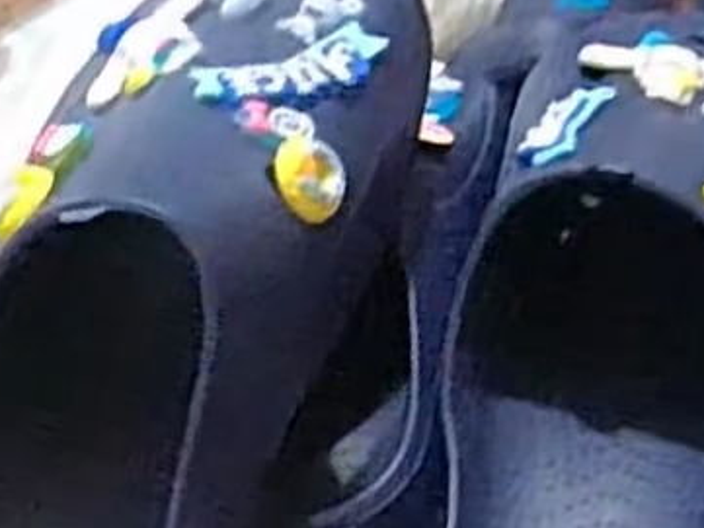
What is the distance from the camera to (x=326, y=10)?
0.423m

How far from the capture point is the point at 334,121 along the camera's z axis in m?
0.401

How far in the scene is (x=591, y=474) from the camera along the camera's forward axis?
433 mm

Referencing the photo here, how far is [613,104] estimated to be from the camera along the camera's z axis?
0.493 metres

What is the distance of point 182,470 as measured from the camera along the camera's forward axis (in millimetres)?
346

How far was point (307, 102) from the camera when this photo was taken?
1.314 ft

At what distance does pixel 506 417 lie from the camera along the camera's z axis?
444 mm

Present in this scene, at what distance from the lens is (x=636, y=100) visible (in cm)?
49.4

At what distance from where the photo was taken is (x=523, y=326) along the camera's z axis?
1.712 ft
